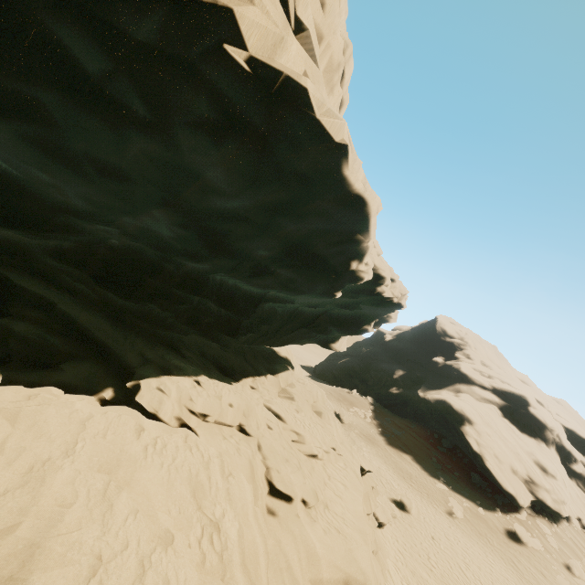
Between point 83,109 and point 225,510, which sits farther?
point 225,510

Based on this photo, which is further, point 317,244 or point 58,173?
point 317,244

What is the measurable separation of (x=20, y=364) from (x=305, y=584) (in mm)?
9991

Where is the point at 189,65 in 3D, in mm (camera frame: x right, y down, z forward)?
(-1296, -2862, 3686)

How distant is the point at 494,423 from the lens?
3553 centimetres

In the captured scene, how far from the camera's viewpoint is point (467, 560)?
20375mm

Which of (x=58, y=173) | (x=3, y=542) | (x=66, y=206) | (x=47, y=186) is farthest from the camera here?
(x=66, y=206)

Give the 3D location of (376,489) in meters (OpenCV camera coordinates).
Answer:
(4.66, 10.97, 16.30)

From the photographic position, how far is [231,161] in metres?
4.77

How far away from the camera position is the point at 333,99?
964cm

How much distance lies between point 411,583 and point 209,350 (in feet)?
55.5

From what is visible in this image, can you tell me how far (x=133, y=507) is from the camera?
400cm

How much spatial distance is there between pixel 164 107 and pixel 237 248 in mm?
4229

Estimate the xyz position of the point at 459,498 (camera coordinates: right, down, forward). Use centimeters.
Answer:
(1584, 1957, 2777)

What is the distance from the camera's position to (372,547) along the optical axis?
15359 mm

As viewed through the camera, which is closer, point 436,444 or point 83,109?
point 83,109

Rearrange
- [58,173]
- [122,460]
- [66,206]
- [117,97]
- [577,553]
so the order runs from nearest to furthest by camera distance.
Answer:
[117,97] → [122,460] → [58,173] → [66,206] → [577,553]

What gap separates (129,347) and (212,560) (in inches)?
368

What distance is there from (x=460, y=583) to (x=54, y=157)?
2765 cm

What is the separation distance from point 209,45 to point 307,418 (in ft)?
49.9

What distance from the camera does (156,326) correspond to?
550 inches

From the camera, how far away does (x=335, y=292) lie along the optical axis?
10578 mm

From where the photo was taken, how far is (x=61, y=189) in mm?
6586
